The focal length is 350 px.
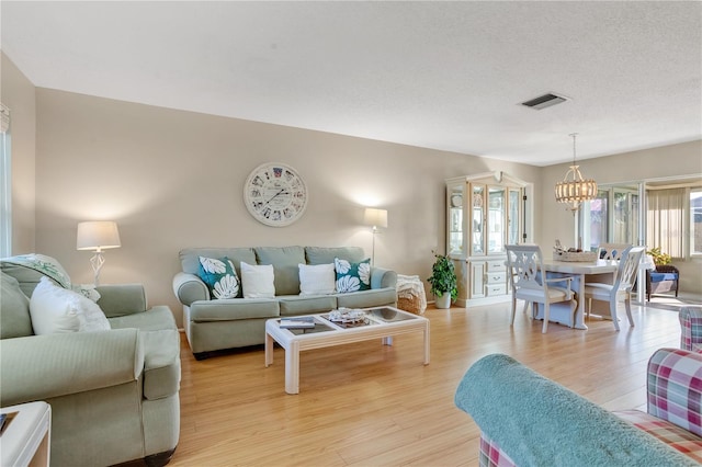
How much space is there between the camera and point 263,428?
1.98m

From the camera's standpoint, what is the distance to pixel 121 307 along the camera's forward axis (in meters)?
2.78

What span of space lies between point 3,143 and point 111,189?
0.89m

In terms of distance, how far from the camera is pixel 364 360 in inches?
118

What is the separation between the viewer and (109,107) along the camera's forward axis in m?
3.47

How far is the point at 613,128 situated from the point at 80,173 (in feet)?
19.4

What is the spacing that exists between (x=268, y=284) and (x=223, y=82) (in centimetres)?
193

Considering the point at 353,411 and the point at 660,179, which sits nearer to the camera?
the point at 353,411

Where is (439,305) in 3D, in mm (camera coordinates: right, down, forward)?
(1272, 1035, 5109)

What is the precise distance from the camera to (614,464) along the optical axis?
53cm

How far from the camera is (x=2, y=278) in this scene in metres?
1.72

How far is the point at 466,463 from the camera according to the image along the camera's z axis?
66.1 inches

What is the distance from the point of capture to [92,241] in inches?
118

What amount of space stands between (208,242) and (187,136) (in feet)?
3.84

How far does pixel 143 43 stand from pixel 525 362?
3789 mm

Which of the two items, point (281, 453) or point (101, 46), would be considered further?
point (101, 46)

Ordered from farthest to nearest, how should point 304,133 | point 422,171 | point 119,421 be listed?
point 422,171
point 304,133
point 119,421

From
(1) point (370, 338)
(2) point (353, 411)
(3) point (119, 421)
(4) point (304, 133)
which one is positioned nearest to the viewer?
(3) point (119, 421)

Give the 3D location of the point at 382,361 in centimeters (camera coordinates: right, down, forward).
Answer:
(26, 107, 298)

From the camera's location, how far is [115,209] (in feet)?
11.5

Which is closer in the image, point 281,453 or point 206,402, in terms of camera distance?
point 281,453

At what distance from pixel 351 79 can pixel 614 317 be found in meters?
3.79

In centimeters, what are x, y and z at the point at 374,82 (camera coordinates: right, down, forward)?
(20, -130, 305)
